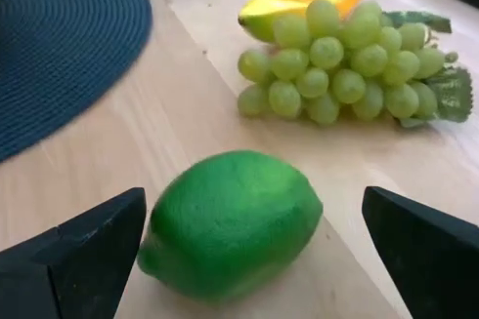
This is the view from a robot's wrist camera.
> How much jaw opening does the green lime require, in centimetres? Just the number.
5.0
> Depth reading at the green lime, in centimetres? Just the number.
9.6
